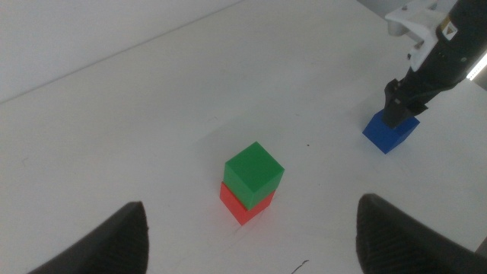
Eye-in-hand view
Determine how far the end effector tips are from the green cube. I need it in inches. 10.7
